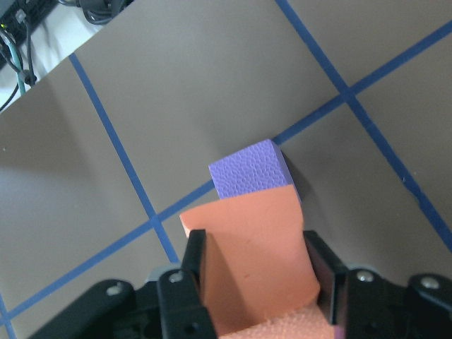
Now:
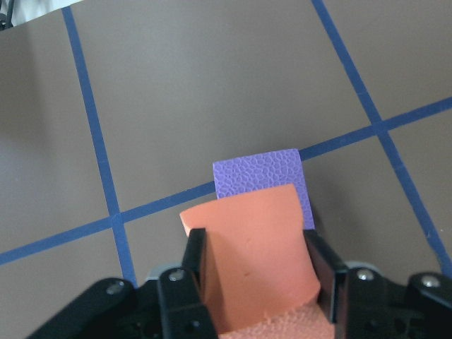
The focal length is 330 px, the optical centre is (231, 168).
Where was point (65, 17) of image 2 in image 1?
[73, 63]
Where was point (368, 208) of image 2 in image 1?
[349, 167]
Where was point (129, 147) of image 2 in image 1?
[150, 161]
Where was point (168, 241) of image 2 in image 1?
hidden
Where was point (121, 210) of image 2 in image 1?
[156, 212]
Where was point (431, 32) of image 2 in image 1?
out of view
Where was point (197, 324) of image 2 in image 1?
on the gripper
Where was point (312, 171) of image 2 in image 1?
[297, 146]
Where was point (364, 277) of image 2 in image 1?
on the gripper
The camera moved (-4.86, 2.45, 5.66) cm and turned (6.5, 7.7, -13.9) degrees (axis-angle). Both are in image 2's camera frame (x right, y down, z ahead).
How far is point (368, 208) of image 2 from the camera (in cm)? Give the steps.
Same point in image 1: (349, 167)
Lens distortion: small
With the camera's turn undone = (349, 167) rotated by (-6.5, -7.7, 13.9) degrees = (295, 226)
Parallax in x = 295 - 368 = -73 px
Pixels from centre = 295 - 231 = 64 px
Depth = (focal length · move right - pixels from centre · move ahead) / parallax = (330 · (-4.86) - 64 · 5.66) / (-73) = (-1603.8 - 362.24) / (-73) = -1966.04 / (-73) = 26.9 cm
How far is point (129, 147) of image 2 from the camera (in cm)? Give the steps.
Same point in image 1: (150, 161)
Lens distortion: small
With the camera's turn undone = (150, 161) rotated by (-6.5, -7.7, 13.9) degrees = (101, 173)
Parallax in x = 101 - 129 = -28 px
Pixels from centre = 101 - 231 = -130 px
Depth = (focal length · move right - pixels from centre · move ahead) / parallax = (330 · (-4.86) - (-130) · 5.66) / (-28) = (-1603.8 - (-735.8)) / (-28) = -868 / (-28) = 31.0 cm
